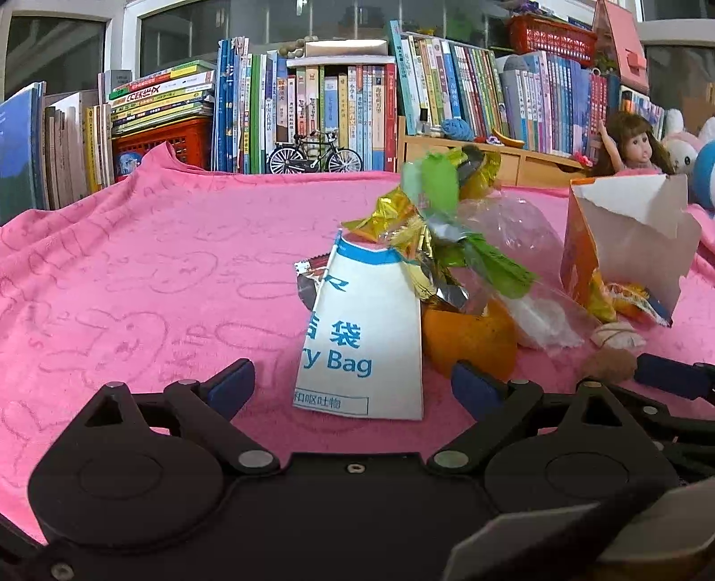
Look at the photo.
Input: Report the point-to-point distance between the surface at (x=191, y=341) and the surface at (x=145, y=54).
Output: 0.974 m
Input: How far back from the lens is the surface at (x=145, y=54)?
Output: 0.648 m
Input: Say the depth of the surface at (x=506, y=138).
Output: 0.578 m
